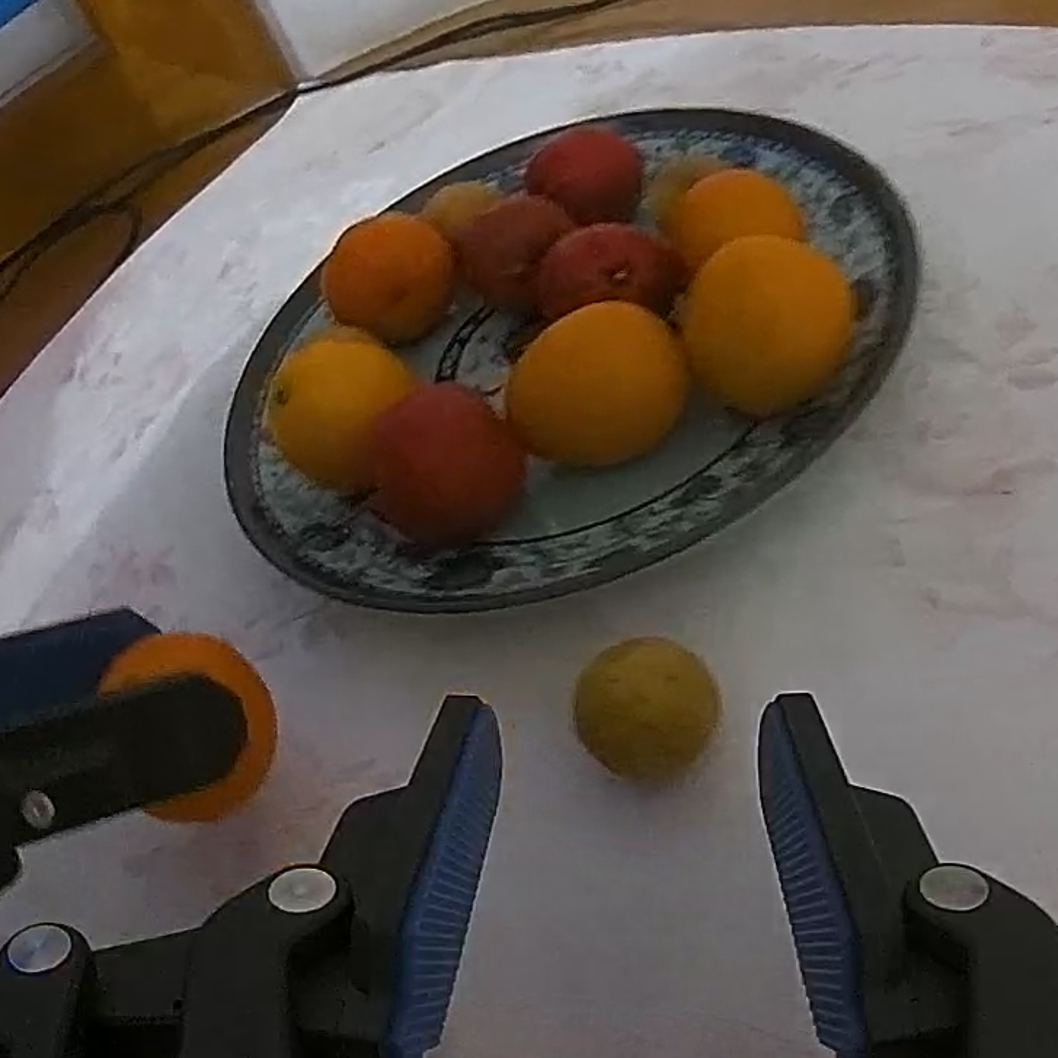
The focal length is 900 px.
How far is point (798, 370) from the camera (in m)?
0.164
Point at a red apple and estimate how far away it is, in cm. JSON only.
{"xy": [595, 172], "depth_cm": 22.5}
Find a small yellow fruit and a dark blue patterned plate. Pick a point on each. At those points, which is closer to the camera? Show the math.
Small yellow fruit: at (643, 697), depth: about 13.5 cm
Dark blue patterned plate: at (578, 527), depth: about 17.7 cm
Compare the depths: 13.5 < 17.7
Answer: small yellow fruit
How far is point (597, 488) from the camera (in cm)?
18.4
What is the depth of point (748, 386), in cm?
16.8
